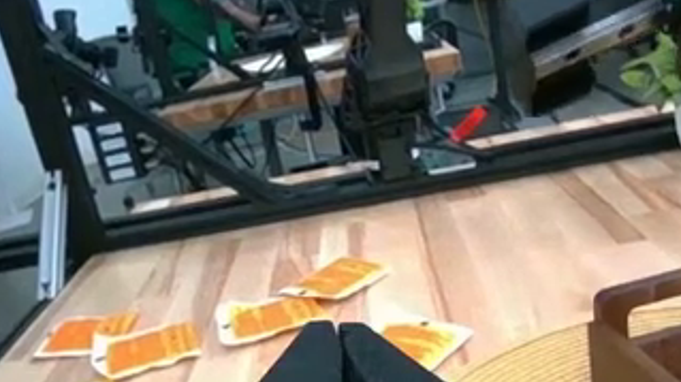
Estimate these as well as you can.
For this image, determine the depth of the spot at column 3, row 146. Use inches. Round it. about 146 inches
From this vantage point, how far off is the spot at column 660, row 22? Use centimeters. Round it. about 26 centimeters
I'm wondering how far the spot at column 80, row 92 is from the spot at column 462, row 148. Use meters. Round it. about 0.43 meters
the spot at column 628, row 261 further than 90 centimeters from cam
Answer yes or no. no
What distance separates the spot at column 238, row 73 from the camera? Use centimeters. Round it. about 196 centimeters
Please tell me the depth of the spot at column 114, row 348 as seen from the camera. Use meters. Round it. about 0.53 meters
